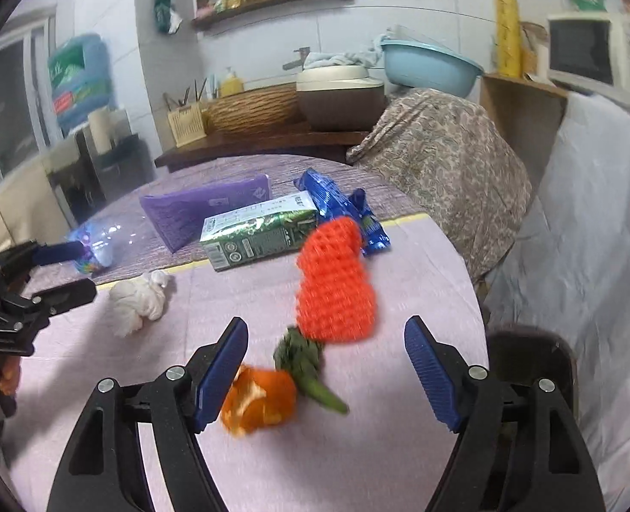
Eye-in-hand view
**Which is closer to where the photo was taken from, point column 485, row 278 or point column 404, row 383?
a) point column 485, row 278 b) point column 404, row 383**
b

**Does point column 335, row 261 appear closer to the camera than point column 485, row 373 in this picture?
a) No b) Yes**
a

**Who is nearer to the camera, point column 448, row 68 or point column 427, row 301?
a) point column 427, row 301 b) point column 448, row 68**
a

